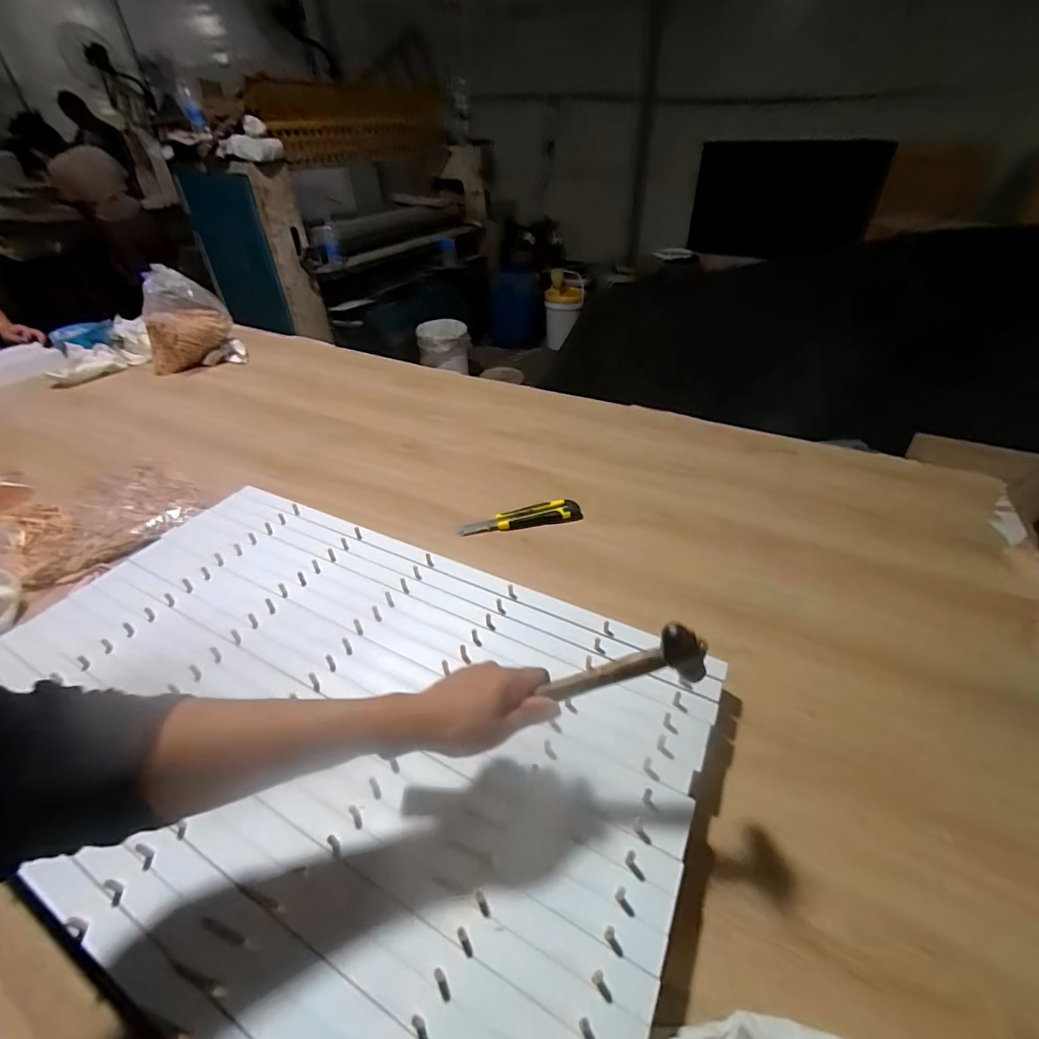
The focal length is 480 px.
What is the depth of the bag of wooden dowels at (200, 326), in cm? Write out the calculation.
Opposite edges: (162, 265), (162, 375)
Real span across the view ≈ 30.3 cm
Apparent span = 375 - 265 = 110 px
Distance from the camera = focal length · real span / apparent span = 480 · 30.3 / 110 = 132.2 cm
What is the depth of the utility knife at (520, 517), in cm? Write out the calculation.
Opposite edges: (459, 529), (581, 510)
Real span across the view ≈ 20.7 cm
Apparent span = √((581 - 459)² + (529 - 510)²) = 123 px
Distance from the camera = focal length · real span / apparent span = 480 · 20.7 / 123 = 80.8 cm
